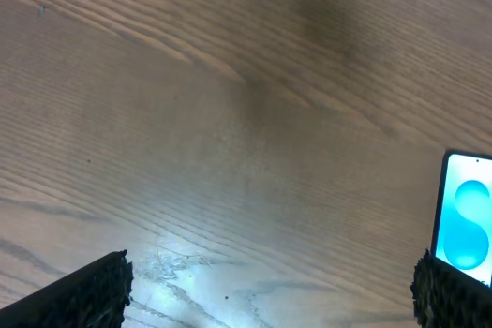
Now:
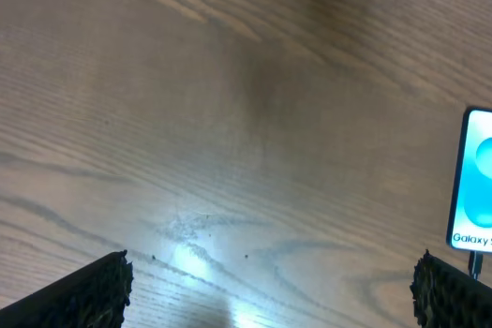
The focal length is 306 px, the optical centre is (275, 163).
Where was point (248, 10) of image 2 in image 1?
[234, 53]
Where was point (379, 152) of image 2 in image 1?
[360, 193]
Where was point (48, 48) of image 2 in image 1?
[32, 86]
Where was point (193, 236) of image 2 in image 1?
[173, 277]
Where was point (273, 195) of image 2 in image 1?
[254, 235]
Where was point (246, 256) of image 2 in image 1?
[226, 297]
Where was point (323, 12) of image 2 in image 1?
[307, 56]
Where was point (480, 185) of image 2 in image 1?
[459, 226]
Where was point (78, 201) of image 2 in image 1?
[55, 241]
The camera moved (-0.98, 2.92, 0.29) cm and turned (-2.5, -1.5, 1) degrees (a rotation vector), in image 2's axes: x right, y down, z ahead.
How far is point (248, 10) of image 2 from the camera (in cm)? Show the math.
In image 1: (234, 53)
Lens distortion: small
Without the rotation = (234, 53) rotated by (2.5, 1.5, -1) degrees = (239, 39)
Parallax in y = 39 - 10 = 29 px
Pixels from centre = 39 - 163 = -124 px
Depth = (focal length * move down - pixels from centre * move ahead) / parallax = (306 * 2.92 - (-124) * 0.29) / 29 = (893.52 - (-35.96)) / 29 = 929.48 / 29 = 32.1 cm
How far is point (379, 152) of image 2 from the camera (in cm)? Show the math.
In image 1: (360, 193)
Lens distortion: small
Without the rotation = (360, 193) rotated by (2.5, 1.5, -1) degrees = (369, 178)
Parallax in y = 178 - 152 = 26 px
Pixels from centre = 178 - 163 = 15 px
Depth = (focal length * move down - pixels from centre * move ahead) / parallax = (306 * 2.92 - 15 * 0.29) / 26 = (893.52 - 4.35) / 26 = 889.17 / 26 = 34.2 cm
